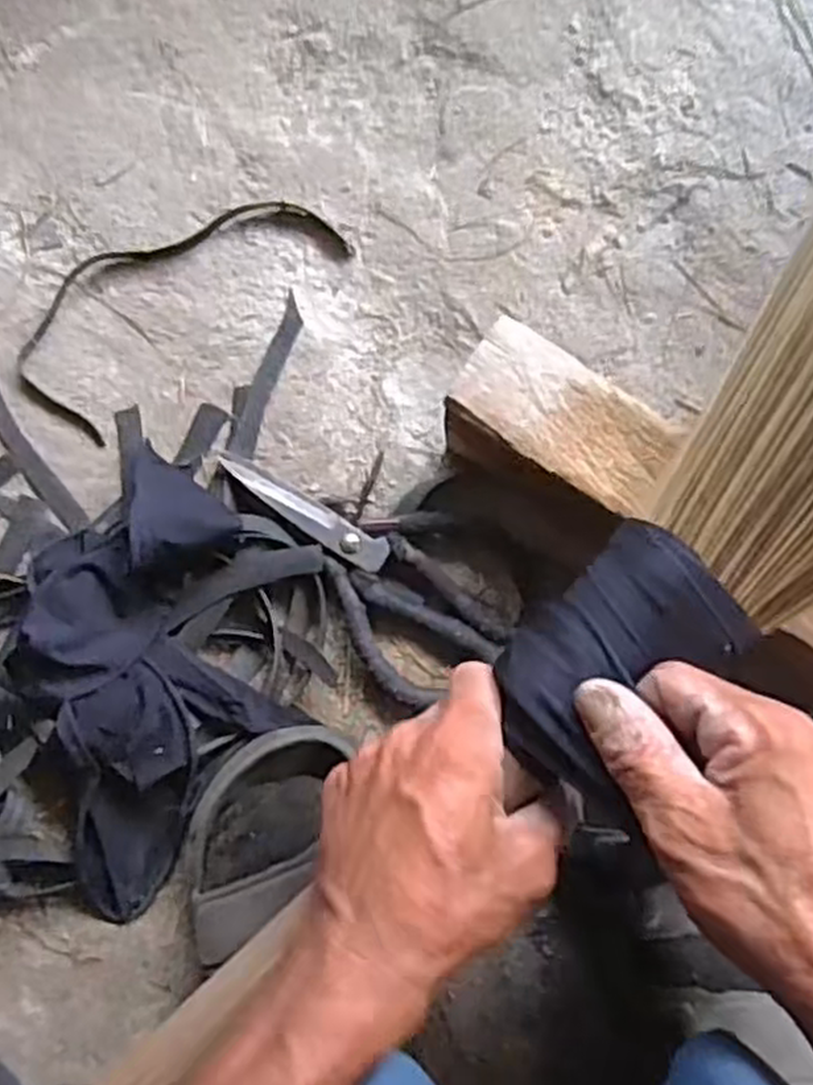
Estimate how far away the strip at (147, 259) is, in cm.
53.3
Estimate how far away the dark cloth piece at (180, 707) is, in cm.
49.5
